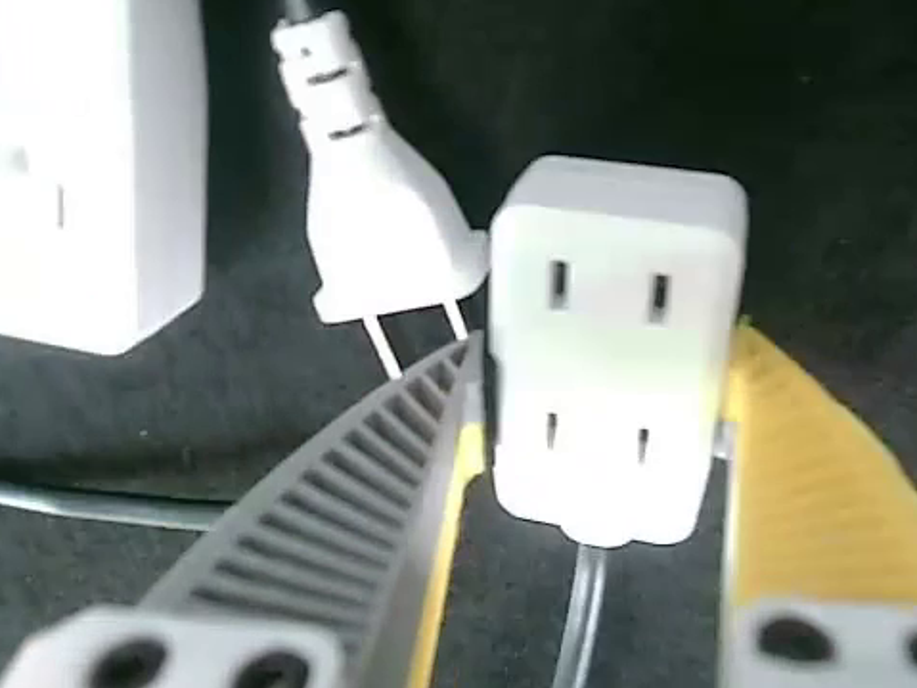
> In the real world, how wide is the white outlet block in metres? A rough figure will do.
About 0.03 m, judging by the image.
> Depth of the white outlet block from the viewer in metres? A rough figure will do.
0.12 m from the camera.
